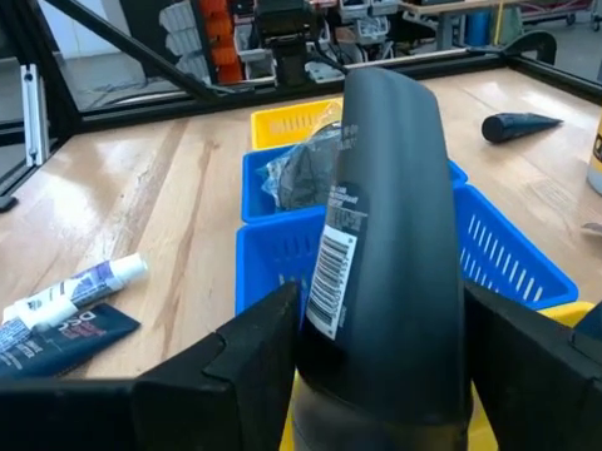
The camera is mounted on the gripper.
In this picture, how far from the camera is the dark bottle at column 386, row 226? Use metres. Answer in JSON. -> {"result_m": 0.085}
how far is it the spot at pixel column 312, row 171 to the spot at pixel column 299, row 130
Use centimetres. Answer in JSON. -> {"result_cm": 16.7}
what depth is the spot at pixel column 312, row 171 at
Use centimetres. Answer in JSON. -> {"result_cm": 30.2}
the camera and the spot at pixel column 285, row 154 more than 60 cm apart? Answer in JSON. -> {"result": false}
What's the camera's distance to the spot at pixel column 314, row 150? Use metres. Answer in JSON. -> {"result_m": 0.307}
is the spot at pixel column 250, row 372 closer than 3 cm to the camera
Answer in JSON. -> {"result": false}
